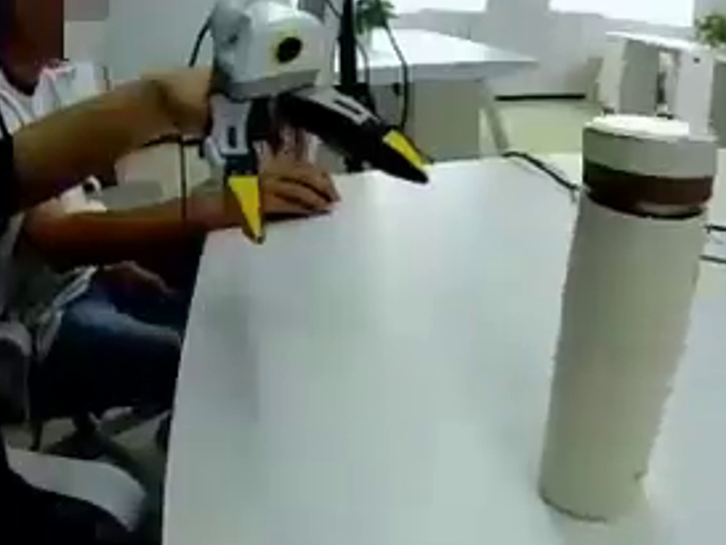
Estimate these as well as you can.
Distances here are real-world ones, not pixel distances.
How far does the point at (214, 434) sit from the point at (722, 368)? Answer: Roughly 41.0 cm.
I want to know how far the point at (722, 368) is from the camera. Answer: Estimated at 39.0 cm.
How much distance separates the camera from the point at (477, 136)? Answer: Roughly 284.3 cm.
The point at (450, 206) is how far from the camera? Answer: Roughly 75.1 cm.
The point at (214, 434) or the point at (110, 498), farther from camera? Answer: The point at (110, 498), I'd say.
